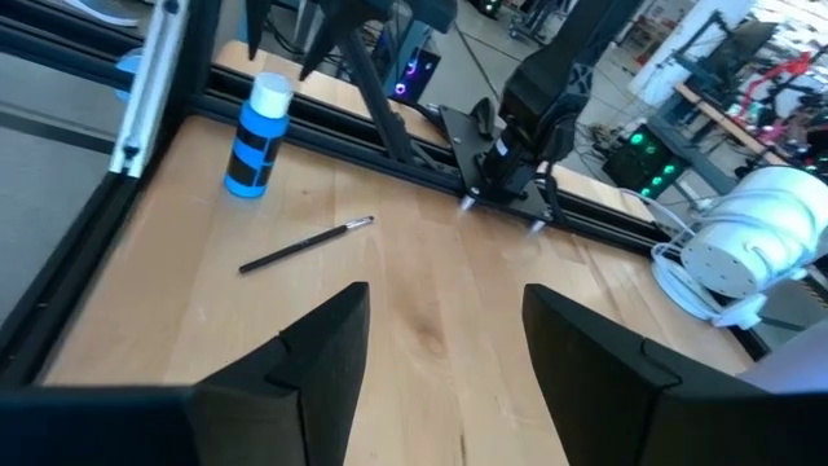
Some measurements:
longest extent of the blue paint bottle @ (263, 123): 10.1 centimetres
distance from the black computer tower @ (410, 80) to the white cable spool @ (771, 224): 177.5 centimetres
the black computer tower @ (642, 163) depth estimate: 330.0 centimetres
